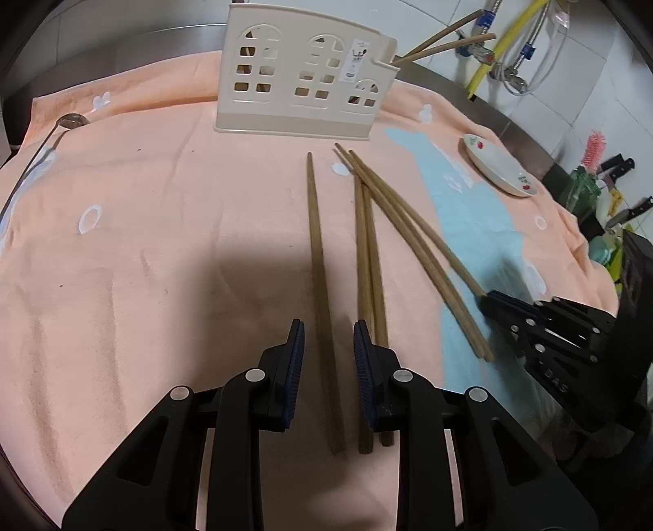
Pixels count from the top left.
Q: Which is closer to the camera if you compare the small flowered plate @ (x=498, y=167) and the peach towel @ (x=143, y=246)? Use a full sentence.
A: For the small flowered plate @ (x=498, y=167) versus the peach towel @ (x=143, y=246), closer to the camera is the peach towel.
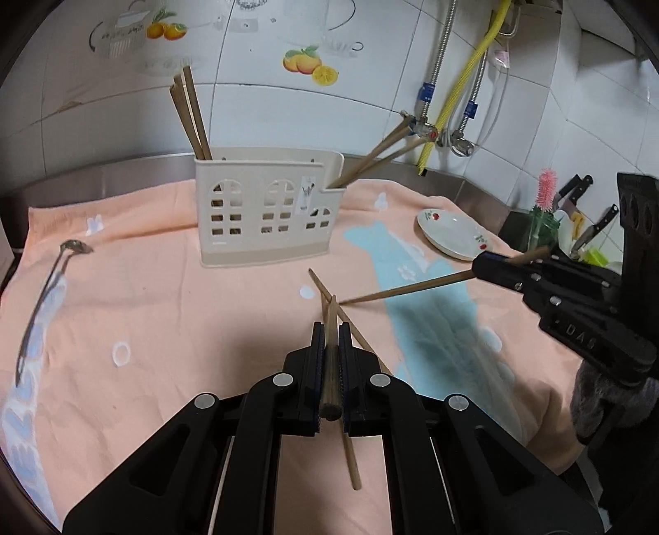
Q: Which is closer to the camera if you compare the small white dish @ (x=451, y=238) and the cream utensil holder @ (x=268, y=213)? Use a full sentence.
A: For the small white dish @ (x=451, y=238) versus the cream utensil holder @ (x=268, y=213), closer to the camera is the cream utensil holder.
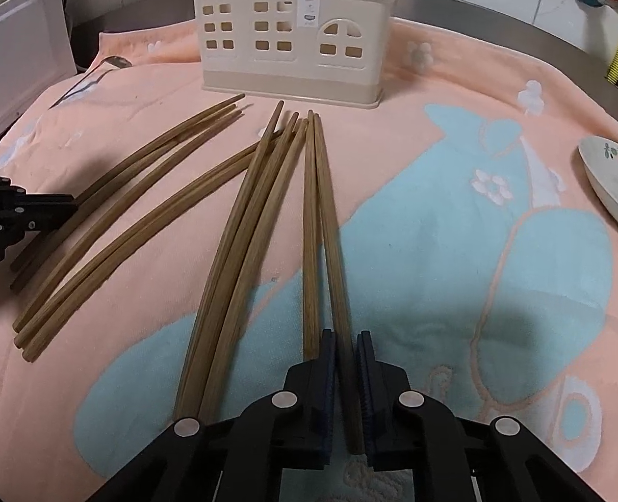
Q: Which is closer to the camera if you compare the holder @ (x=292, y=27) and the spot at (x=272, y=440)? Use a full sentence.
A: For the holder @ (x=292, y=27) versus the spot at (x=272, y=440), closer to the camera is the spot at (x=272, y=440).
